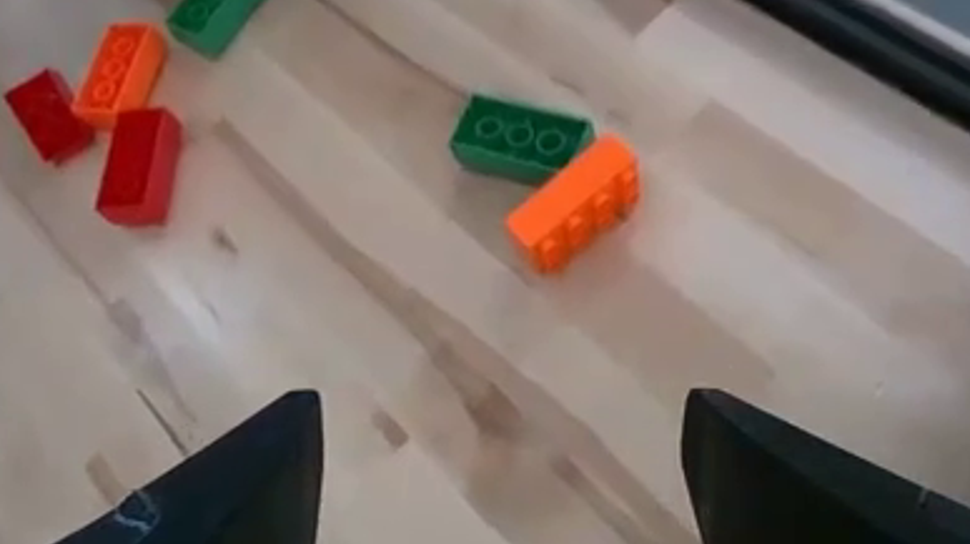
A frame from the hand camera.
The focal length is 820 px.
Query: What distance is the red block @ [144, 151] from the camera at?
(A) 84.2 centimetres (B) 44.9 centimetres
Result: B
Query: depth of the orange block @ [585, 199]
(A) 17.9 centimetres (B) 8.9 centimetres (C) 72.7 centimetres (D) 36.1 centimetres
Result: D
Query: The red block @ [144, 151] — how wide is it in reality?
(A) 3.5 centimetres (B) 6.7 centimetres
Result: A
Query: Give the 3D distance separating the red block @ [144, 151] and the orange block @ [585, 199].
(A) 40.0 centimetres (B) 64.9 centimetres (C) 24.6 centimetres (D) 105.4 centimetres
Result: C
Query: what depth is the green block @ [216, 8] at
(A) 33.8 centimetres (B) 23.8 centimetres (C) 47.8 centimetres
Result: C
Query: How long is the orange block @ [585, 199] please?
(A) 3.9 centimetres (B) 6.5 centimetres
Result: B
